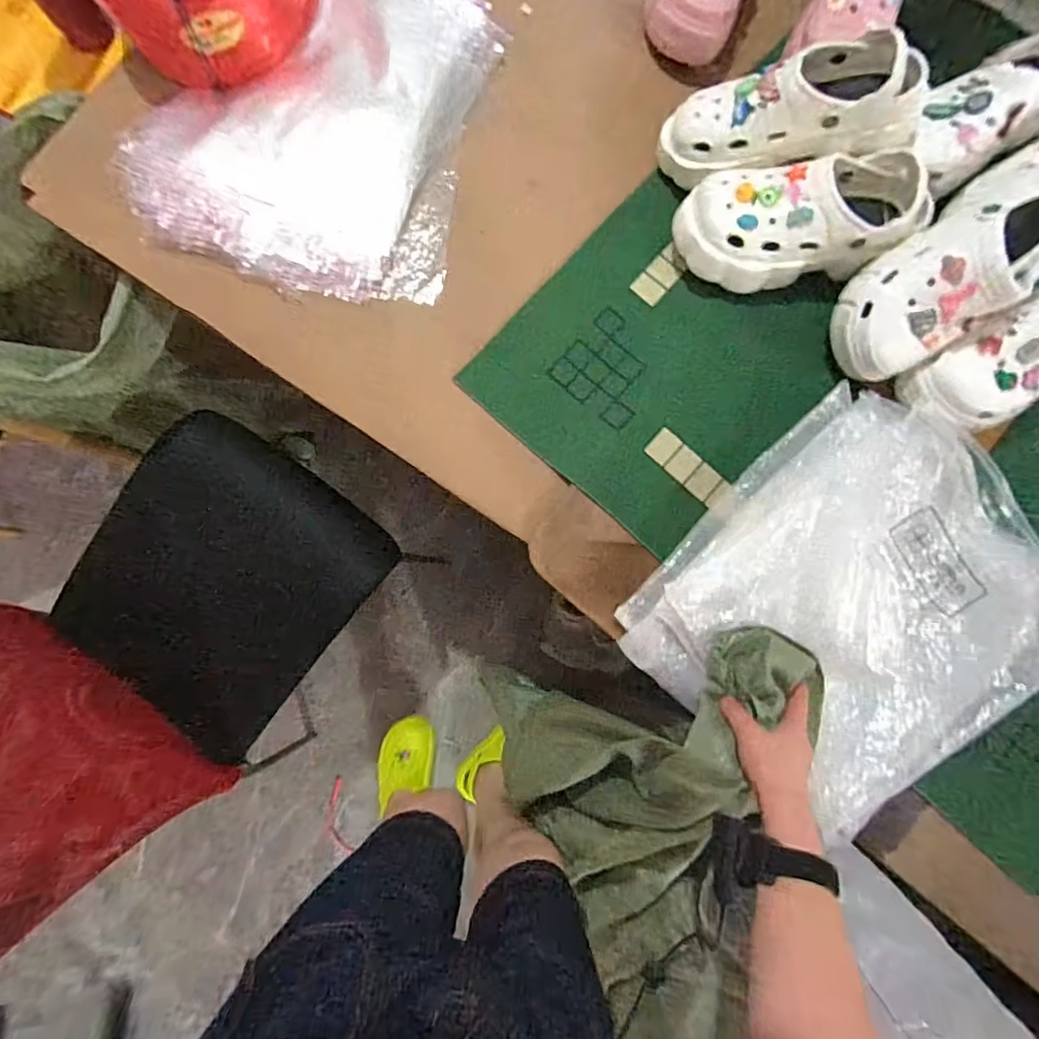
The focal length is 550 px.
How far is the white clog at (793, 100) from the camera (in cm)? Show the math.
Opposite edges: (657, 141), (929, 86)
Actual size ~ 31.8 cm
Size in the image = sqrt((929 - 657)**2 + (141 - 86)**2) = 278 px
Depth = focal length * actual size / size in the image = 550 * 31.8 / 278 = 62.9 cm
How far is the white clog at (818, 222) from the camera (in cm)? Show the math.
Opposite edges: (672, 243), (933, 202)
Actual size ~ 30.7 cm
Size in the image = sqrt((933 - 672)**2 + (243 - 202)**2) = 264 px
Depth = focal length * actual size / size in the image = 550 * 30.7 / 264 = 64.0 cm
